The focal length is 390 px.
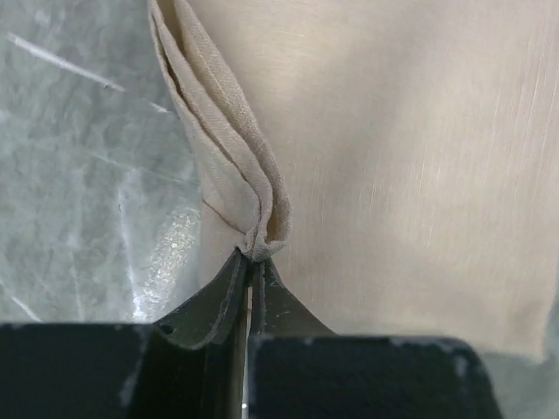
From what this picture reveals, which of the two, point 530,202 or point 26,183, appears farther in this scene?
point 530,202

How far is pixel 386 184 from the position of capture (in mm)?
210

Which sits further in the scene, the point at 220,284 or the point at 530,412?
the point at 530,412

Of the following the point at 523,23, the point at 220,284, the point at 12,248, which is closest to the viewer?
the point at 220,284

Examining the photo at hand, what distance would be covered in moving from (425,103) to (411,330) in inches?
4.90

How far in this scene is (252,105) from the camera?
7.90 inches

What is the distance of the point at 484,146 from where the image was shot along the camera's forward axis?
214 mm

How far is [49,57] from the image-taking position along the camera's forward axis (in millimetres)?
193

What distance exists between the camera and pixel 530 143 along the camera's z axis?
21.5 centimetres

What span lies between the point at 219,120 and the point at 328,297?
10.7cm

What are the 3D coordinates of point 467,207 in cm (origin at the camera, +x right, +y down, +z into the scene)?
(10.4, -0.1, 21.4)

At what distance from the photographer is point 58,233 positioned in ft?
0.636

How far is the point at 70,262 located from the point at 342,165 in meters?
0.151

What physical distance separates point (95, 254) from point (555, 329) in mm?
258

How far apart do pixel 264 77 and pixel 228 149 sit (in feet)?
0.180

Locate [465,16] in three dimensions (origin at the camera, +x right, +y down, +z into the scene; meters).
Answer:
(0.100, -0.105, 0.211)

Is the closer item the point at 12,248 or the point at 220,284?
the point at 220,284

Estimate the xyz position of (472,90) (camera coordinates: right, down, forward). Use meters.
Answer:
(0.105, -0.065, 0.212)

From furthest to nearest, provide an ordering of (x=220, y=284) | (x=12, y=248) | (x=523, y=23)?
1. (x=523, y=23)
2. (x=12, y=248)
3. (x=220, y=284)

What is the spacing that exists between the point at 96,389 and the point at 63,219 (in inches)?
7.50

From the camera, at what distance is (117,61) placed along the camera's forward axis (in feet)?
0.644

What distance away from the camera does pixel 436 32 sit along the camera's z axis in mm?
210

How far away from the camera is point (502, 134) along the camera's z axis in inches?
8.45
